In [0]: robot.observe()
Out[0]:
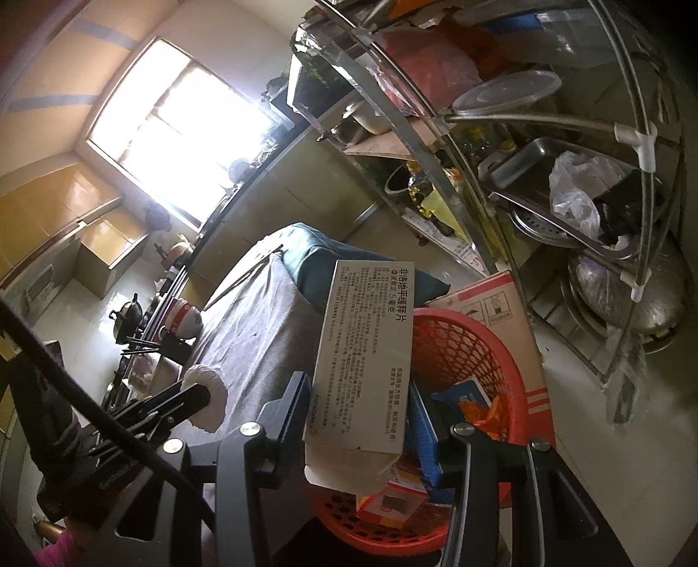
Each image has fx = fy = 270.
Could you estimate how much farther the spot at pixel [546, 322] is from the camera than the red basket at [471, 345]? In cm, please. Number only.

35.3

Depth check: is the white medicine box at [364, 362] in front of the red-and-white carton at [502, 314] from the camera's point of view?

Yes

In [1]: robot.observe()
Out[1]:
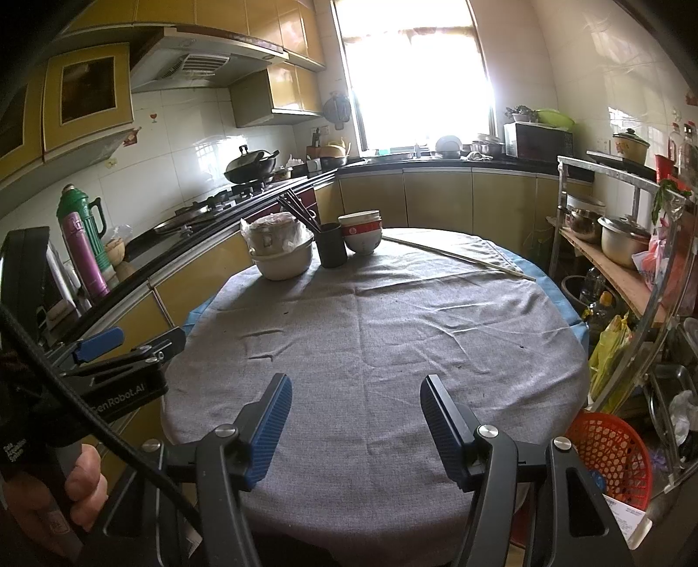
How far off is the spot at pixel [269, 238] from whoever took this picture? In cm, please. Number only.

63.0

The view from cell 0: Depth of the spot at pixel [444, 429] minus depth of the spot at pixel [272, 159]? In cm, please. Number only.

-132.2

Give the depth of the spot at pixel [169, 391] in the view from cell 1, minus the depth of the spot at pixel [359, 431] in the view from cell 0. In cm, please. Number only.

28.7

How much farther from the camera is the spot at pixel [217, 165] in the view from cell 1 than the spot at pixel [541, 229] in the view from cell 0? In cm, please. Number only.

101.1

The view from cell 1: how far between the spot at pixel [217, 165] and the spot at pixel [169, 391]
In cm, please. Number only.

146.6

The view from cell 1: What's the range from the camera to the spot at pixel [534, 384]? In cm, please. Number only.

29.4

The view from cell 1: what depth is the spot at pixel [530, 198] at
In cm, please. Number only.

127.6

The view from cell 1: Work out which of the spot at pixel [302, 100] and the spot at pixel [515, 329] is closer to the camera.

spot at pixel [515, 329]

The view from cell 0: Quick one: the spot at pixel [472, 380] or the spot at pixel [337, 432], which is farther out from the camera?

spot at pixel [472, 380]

